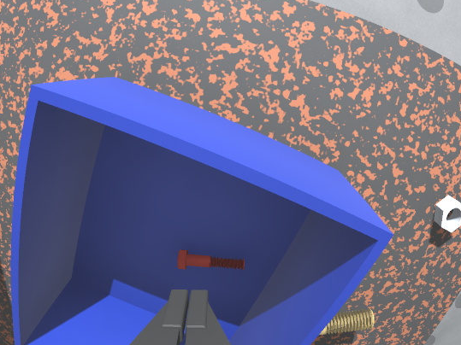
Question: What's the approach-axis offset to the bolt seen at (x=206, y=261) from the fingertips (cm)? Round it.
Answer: 3 centimeters

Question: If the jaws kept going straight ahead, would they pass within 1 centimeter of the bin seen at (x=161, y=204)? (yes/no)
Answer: No

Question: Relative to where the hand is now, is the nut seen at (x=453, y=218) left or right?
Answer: Right

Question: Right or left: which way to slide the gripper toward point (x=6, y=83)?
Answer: Left

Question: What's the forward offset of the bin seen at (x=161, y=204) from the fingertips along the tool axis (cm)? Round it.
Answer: 4 centimeters

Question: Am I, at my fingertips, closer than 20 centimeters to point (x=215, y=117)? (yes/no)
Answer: Yes

